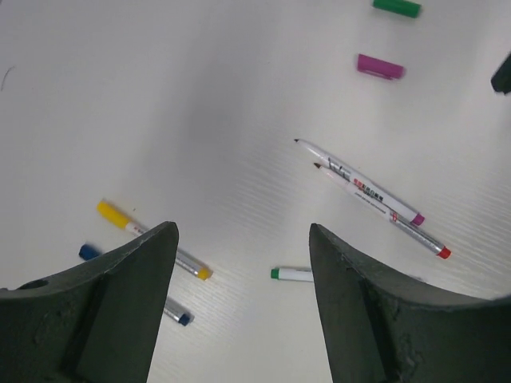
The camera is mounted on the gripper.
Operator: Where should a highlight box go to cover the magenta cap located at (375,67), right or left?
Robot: right
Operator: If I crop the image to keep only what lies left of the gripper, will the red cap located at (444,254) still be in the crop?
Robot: no
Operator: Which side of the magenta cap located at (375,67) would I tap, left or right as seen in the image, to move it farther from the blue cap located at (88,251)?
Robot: left
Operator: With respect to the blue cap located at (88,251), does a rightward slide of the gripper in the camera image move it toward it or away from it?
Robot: away from it
